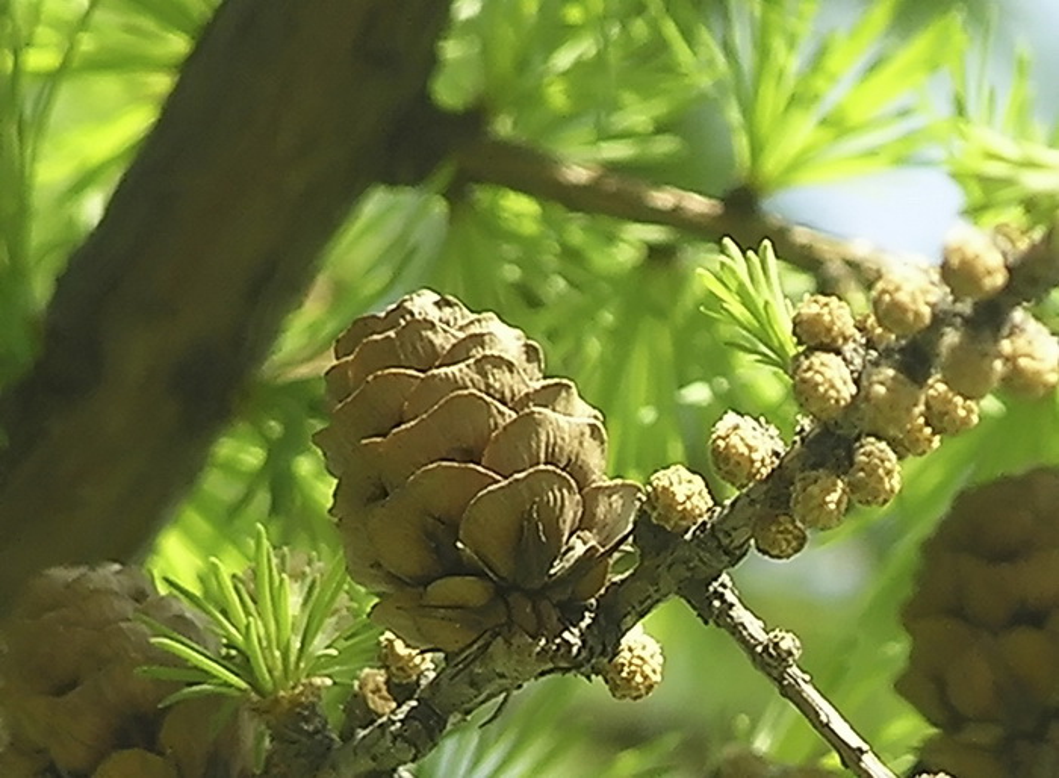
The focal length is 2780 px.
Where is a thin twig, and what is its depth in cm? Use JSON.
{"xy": [669, 208], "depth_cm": 29.0}
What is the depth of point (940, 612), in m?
0.238
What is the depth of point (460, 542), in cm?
20.7
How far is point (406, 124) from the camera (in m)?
0.287
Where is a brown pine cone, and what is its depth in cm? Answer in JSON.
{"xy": [465, 476], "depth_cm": 20.8}
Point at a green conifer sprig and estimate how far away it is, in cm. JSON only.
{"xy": [267, 631], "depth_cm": 22.1}
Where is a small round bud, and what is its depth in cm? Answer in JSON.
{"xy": [634, 666], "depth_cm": 21.2}
